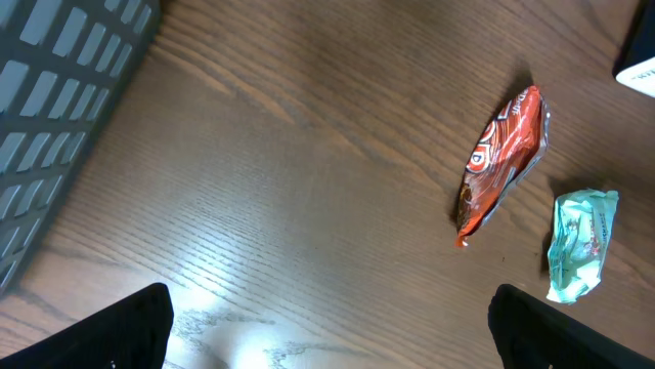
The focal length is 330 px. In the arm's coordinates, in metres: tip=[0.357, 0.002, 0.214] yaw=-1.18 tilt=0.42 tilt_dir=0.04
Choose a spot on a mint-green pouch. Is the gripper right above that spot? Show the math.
Mint-green pouch: at (585, 208)
Going straight down, the gripper lands at: (293, 205)
Error right in the picture ≈ 0.274 m
Error up in the picture ≈ 0.000 m
Picture right, in the arm's axes = (cos(yaw), sin(yaw)) = (cos(-1.18), sin(-1.18)) = (0.381, -0.925)
Picture up, in the arm's axes = (-sin(yaw), cos(yaw)) = (0.925, 0.381)
Move = error right × picture right + error up × picture up = 0.274 × (0.381, -0.925) + 0.000 × (0.925, 0.381) = (0.104, -0.253) m
Goal = tip + move = (0.357, 0.002) + (0.104, -0.253) = (0.461, -0.251) m
Distance to move = √(0.104² + (-0.253)²) = 0.274 m
Lined up (within 0.02 m)? 0.274 ≥ 0.02, so no
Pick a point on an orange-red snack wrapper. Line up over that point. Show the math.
Orange-red snack wrapper: at (510, 149)
Going straight down, the gripper lands at: (293, 205)
Error right in the picture ≈ 0.204 m
Error up in the picture ≈ 0.056 m
Picture right, in the arm's axes = (cos(yaw), sin(yaw)) = (cos(-1.18), sin(-1.18)) = (0.381, -0.925)
Picture up, in the arm's axes = (-sin(yaw), cos(yaw)) = (0.925, 0.381)
Move = error right × picture right + error up × picture up = 0.204 × (0.381, -0.925) + 0.056 × (0.925, 0.381) = (0.130, -0.167) m
Goal = tip + move = (0.357, 0.002) + (0.130, -0.167) = (0.487, -0.165) m
Distance to move = √(0.130² + (-0.167)²) = 0.212 m
Lined up before the move (within 0.02 m)? 0.212 ≥ 0.02, so no
